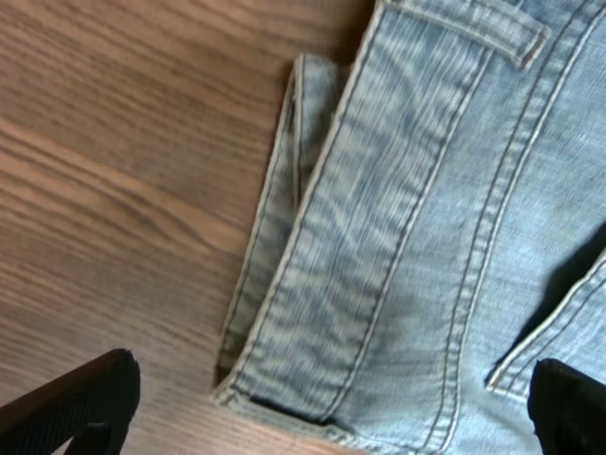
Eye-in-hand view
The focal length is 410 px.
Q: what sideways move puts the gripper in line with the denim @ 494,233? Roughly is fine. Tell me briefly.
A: Probably 73 mm right.
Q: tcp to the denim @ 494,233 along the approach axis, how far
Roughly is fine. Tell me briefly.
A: 99 mm or so.
